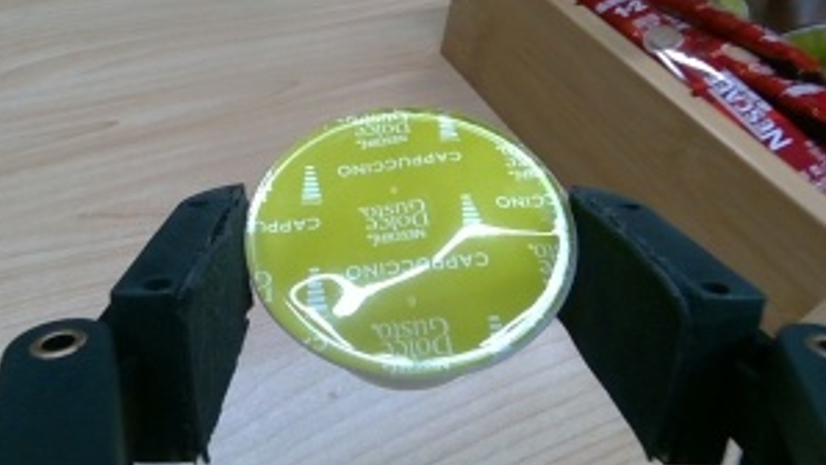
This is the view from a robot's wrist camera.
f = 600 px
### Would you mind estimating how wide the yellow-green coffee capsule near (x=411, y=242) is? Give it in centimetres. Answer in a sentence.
The span of the yellow-green coffee capsule near (x=411, y=242) from edge to edge is 4.6 centimetres.

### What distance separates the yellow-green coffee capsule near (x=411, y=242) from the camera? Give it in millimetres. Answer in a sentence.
The yellow-green coffee capsule near (x=411, y=242) is at a depth of 85 millimetres.

